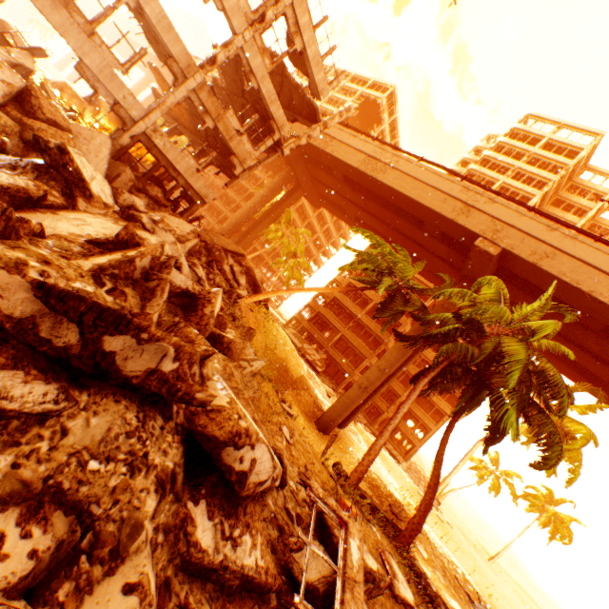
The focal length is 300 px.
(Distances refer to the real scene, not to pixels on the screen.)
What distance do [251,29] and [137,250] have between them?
14906 mm

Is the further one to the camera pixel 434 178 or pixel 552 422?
pixel 434 178

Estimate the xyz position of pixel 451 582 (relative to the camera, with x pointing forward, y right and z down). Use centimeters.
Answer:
(1847, 892, 1688)

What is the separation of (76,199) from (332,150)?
2709cm

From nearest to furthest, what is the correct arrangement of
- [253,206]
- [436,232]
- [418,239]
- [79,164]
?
[79,164], [436,232], [418,239], [253,206]

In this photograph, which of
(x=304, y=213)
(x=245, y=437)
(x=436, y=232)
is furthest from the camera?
(x=304, y=213)

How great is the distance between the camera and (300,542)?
187 inches

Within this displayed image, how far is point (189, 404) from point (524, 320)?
15321 mm

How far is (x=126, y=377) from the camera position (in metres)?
2.93

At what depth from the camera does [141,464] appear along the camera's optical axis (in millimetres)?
2787

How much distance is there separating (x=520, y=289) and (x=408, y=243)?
10910 millimetres

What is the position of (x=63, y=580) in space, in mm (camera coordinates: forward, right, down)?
(2336, -1851, 2121)

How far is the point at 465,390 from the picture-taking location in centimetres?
1341

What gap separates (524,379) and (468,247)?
14477 mm

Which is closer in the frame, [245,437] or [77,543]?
[77,543]

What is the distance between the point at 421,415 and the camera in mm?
41938

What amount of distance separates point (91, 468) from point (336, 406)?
2191 centimetres

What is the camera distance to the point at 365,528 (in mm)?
8242

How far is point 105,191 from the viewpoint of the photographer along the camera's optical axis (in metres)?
7.55

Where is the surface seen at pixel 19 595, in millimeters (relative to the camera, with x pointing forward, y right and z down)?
(2068, -1936, 1975)

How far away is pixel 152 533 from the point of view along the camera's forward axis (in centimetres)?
280

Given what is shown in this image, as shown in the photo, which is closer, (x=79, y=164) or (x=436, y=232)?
(x=79, y=164)

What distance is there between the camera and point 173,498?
10.3ft
